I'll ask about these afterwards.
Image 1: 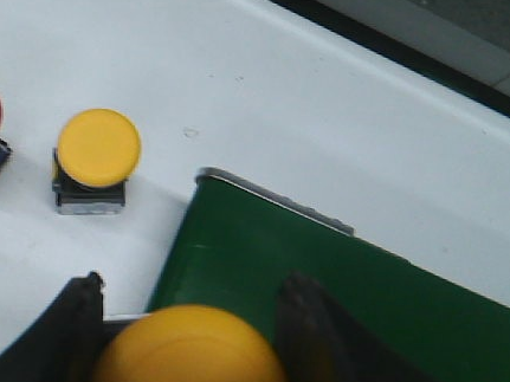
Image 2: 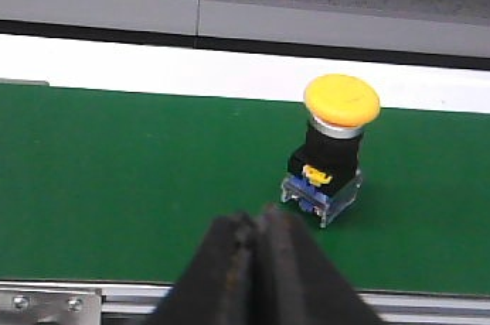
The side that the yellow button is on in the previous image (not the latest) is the left.
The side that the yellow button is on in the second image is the right.
